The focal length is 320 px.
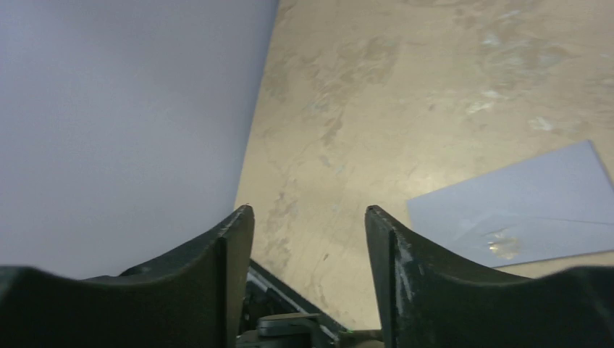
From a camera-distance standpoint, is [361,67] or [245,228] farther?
[361,67]

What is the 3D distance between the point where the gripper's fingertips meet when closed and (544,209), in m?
0.32

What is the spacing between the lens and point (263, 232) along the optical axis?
712 mm

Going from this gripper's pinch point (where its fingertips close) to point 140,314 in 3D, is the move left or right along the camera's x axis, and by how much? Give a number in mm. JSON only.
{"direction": "left", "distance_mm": 34}

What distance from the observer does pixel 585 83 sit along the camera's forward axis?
1.083 ft

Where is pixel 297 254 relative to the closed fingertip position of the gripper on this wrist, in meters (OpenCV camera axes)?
(-0.028, 0.124, 0.474)

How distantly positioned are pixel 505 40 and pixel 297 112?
39.7cm

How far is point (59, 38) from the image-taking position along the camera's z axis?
560 mm

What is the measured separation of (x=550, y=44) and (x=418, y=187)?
0.747ft

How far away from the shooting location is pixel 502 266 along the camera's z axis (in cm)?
36.6

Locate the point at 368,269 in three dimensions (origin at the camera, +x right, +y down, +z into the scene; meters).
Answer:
(0.089, 0.144, 0.499)

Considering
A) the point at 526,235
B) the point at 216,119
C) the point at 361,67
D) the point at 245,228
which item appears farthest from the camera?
the point at 216,119

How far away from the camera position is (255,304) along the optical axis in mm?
634

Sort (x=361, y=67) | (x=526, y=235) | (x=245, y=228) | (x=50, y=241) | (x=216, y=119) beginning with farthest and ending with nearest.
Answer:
(x=216, y=119)
(x=50, y=241)
(x=361, y=67)
(x=526, y=235)
(x=245, y=228)

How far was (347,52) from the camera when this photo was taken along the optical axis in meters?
0.59

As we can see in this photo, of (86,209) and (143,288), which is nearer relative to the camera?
(143,288)

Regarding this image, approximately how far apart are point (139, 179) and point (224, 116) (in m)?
0.25

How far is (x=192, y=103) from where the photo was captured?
0.74 meters

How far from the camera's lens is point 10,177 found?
1.827 feet

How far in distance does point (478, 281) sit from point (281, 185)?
0.62 metres

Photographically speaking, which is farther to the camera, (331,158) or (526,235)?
(331,158)

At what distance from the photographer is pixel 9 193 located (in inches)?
22.07

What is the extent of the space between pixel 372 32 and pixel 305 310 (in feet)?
1.71

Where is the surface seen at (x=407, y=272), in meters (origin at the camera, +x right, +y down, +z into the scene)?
(0.033, 0.033, 0.108)

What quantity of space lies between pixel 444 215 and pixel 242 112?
1.925ft

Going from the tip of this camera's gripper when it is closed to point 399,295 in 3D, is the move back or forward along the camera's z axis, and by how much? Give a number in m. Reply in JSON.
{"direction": "back", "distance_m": 0.031}

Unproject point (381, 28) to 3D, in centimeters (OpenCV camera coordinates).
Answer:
(11.9, -25.7, 53.8)
